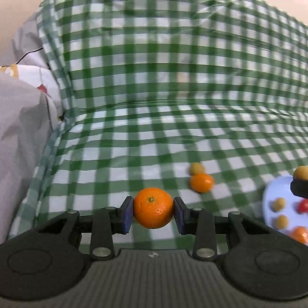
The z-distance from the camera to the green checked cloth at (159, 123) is 18.0 inches.
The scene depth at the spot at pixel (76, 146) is 14.9 inches.
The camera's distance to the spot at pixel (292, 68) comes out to 18.9 inches.
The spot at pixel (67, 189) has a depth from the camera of 11.5 inches.
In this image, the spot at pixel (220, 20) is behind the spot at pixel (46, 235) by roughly 13.3 inches.
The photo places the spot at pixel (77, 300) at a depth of 1.3 inches.
